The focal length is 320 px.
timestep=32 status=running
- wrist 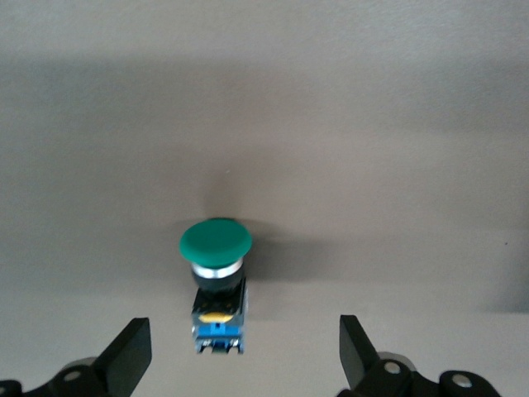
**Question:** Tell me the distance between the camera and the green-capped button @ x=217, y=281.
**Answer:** 173 mm.

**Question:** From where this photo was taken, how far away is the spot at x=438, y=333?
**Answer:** 233 mm.

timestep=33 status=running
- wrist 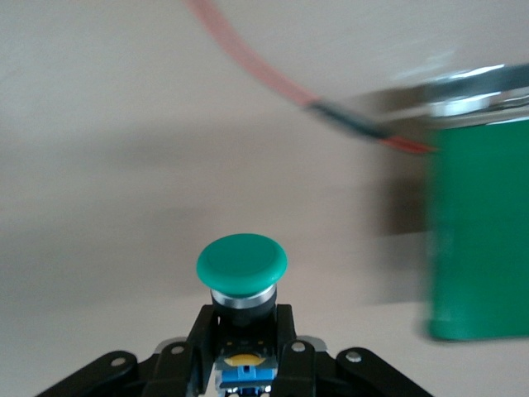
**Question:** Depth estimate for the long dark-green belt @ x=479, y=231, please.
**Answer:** 189 mm.

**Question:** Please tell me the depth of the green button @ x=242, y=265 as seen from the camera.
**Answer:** 129 mm.

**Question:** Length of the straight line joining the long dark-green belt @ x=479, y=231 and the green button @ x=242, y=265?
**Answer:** 150 mm.

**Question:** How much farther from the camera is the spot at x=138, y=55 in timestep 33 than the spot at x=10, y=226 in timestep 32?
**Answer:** 29 mm.

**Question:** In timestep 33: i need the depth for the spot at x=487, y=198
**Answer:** 181 mm.

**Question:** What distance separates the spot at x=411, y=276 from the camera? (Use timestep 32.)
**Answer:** 208 mm.

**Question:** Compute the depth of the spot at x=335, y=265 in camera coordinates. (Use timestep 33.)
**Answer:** 278 mm.

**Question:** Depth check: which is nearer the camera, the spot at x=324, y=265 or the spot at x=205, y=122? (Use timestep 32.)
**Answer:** The spot at x=205, y=122.

